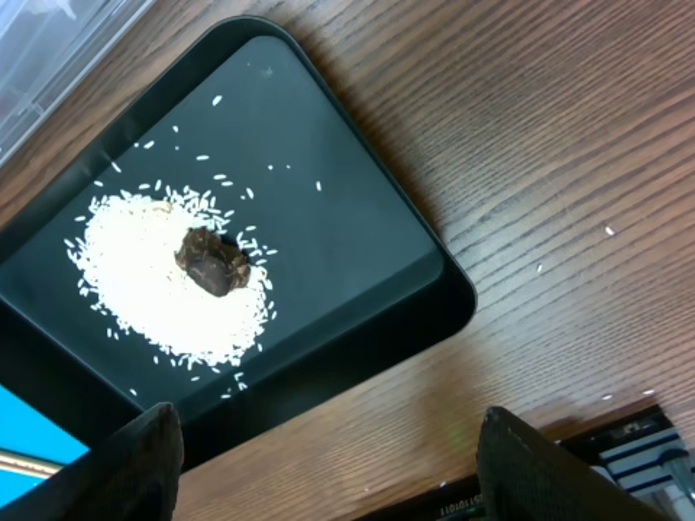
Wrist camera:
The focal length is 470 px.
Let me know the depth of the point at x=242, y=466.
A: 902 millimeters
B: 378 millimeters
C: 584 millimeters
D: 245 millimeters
B: 378 millimeters
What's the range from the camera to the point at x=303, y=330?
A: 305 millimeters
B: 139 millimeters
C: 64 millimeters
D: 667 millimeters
A: 305 millimeters
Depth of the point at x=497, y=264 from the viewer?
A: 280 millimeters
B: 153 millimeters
A: 280 millimeters
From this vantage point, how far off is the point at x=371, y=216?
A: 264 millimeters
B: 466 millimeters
A: 264 millimeters
